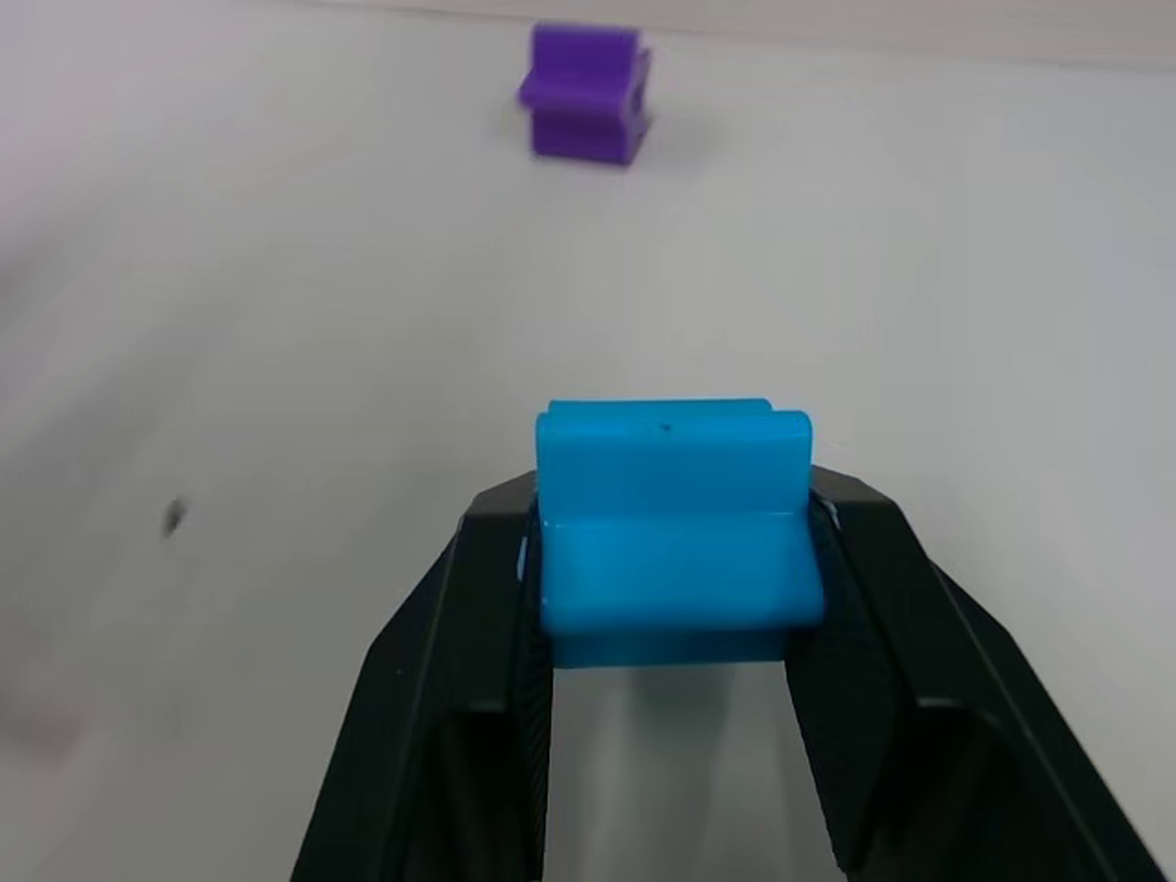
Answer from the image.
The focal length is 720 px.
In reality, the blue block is 1.1 inches wide.
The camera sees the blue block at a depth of 3.0 inches.
